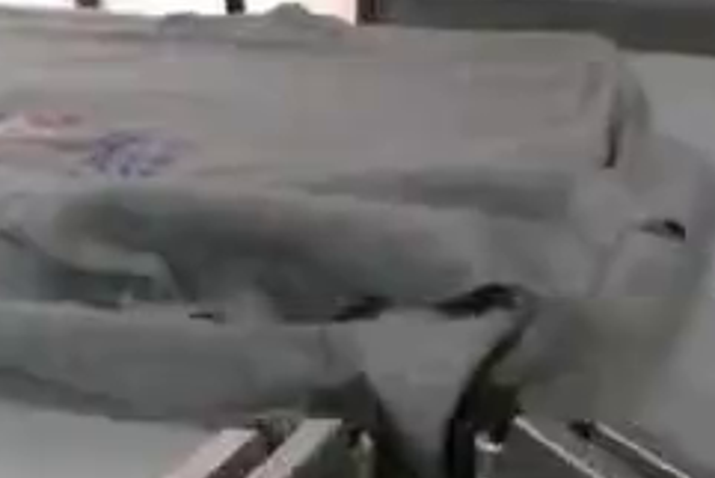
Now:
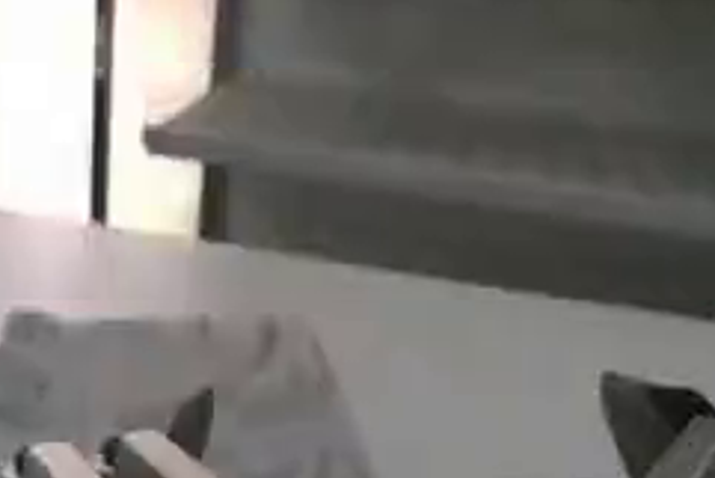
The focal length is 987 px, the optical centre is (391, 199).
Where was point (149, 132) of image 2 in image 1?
out of view
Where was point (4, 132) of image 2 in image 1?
out of view
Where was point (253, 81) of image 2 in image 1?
out of view
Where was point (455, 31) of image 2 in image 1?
out of view
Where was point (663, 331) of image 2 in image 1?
out of view
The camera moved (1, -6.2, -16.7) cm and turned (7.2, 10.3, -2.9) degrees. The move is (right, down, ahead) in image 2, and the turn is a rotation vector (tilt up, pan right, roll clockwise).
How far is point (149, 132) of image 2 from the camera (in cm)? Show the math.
Match in image 1: out of view, so can't triangulate
Estimated depth ≈ 128.8 cm
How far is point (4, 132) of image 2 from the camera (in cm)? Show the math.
Match in image 1: out of view, so can't triangulate
Estimated depth ≈ 198.0 cm
